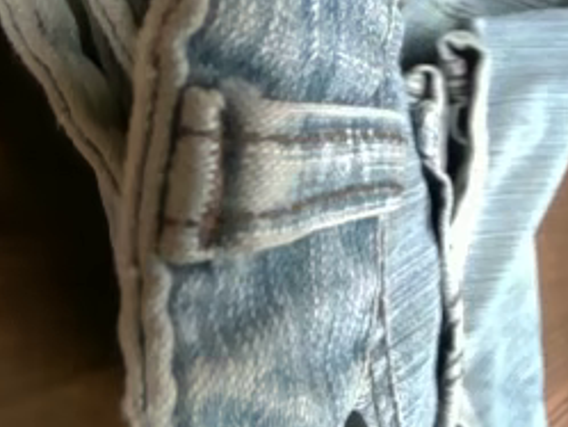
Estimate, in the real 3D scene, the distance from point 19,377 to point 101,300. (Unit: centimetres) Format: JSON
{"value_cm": 2.6}
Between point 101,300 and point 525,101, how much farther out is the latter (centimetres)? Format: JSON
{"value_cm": 11.7}
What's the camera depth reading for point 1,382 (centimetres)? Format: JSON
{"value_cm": 16.3}
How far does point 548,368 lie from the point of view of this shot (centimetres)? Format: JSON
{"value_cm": 55.4}
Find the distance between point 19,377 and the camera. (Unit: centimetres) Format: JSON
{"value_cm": 16.6}
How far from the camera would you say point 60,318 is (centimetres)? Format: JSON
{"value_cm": 17.2}
